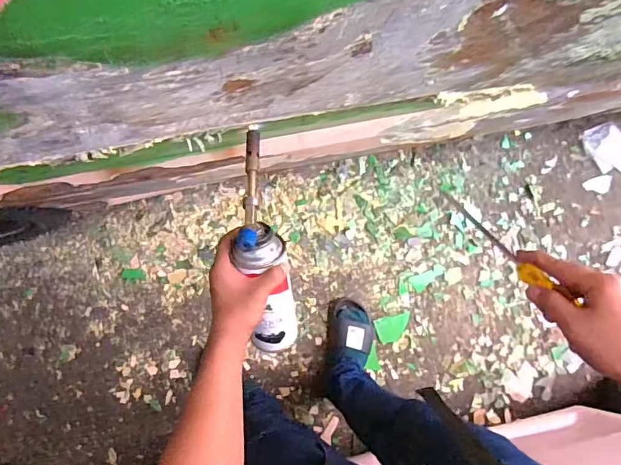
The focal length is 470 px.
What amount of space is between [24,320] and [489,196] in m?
1.25

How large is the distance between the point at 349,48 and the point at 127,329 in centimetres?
101.5

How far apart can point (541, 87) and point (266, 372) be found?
0.88 meters

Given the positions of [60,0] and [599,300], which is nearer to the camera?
[60,0]

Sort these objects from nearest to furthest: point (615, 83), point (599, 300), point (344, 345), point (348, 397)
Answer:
point (599, 300) < point (615, 83) < point (348, 397) < point (344, 345)

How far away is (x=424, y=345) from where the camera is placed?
127.1 cm

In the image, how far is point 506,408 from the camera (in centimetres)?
129.6

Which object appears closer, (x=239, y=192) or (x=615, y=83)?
(x=615, y=83)

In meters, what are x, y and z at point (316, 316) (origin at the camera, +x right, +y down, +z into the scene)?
(0.010, 0.224, 1.239)

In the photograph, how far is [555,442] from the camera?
45.37 inches

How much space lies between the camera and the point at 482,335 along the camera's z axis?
129.2cm

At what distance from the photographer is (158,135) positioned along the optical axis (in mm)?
503

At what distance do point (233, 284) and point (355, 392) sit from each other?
617mm

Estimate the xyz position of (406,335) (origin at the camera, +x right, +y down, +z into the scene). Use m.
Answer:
(0.248, 0.274, 1.267)

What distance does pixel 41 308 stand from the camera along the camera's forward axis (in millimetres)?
1137

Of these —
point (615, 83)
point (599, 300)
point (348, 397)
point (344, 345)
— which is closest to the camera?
point (599, 300)

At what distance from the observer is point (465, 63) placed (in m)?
0.49

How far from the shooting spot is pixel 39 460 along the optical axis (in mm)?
1114

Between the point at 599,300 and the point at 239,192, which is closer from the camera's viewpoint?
the point at 599,300

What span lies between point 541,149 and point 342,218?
1.827 ft

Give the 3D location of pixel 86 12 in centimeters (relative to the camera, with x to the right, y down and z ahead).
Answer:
(-12.4, -12.2, 25.6)

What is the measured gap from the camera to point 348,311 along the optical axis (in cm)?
121.0

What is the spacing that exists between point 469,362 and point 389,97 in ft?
3.14
